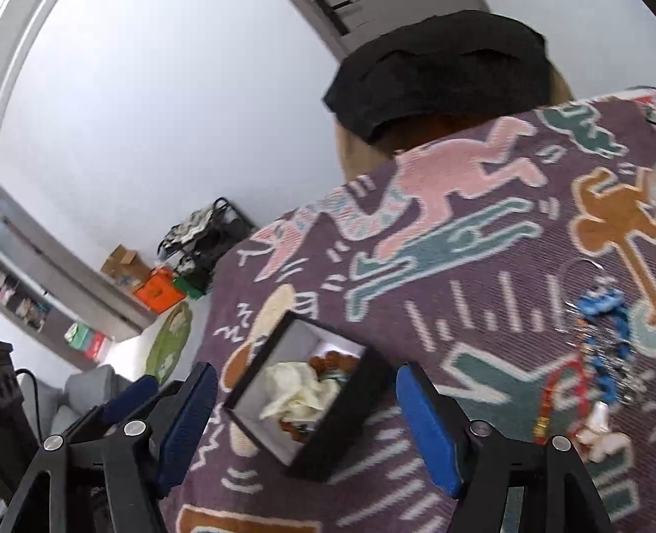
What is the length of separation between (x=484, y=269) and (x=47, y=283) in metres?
3.268

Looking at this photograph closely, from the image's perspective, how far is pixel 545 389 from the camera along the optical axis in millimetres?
167

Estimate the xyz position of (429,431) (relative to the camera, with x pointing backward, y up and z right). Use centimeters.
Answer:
(-7.9, -4.9, 3.2)

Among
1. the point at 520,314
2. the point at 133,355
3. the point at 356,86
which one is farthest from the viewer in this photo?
the point at 133,355

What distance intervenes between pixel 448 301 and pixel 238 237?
67.85 inches

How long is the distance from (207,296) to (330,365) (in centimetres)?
207.7

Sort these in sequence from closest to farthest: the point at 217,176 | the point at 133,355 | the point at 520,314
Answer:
the point at 520,314, the point at 217,176, the point at 133,355

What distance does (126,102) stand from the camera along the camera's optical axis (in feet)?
4.303

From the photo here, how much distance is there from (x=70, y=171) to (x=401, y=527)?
253.3cm

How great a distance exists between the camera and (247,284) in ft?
1.526

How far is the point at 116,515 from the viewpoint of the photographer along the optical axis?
0.036 metres

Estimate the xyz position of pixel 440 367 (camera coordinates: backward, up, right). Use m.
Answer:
(-0.229, -0.080, 0.093)

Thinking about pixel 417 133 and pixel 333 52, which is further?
pixel 333 52

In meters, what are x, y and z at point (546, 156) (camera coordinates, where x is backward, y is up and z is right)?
(-0.293, 0.141, 0.274)

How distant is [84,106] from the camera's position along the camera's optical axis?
125.3cm

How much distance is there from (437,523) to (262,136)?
5.702ft

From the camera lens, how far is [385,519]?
165mm

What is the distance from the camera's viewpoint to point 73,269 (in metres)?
1.943

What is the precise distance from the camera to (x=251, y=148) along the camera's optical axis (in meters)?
1.615

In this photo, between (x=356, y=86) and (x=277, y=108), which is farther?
(x=277, y=108)

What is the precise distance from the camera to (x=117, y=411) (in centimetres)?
17.6

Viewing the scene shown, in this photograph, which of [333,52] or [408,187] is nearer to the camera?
[408,187]

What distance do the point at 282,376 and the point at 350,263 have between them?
0.166 m
